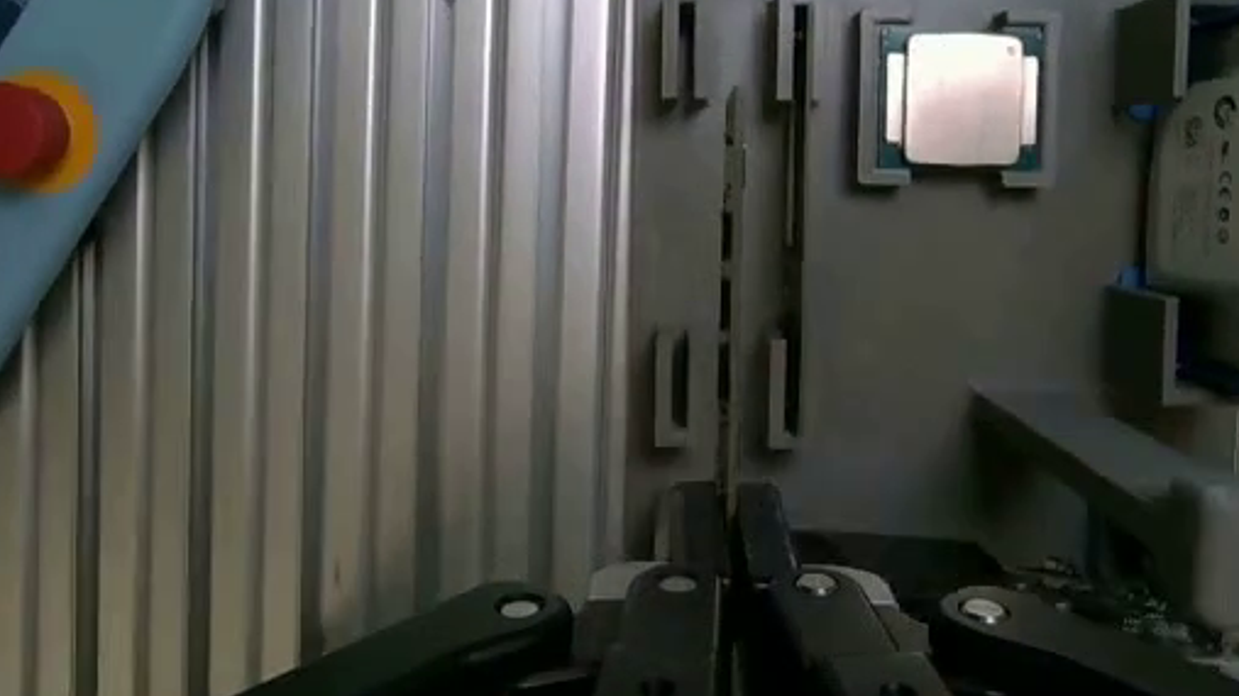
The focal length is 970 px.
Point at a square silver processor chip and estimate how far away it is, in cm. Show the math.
Location: (968, 89)
Edge pixels: (968, 35), (968, 164)
Apparent size = 164 − 35 = 129 px
Physical size ≈ 4.1 cm
Distance = focal length × physical size ÷ apparent size = 970 × 4.1 ÷ 129 = 30.8 cm
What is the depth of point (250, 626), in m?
0.34
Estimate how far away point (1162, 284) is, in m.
0.31
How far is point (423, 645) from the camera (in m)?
0.09
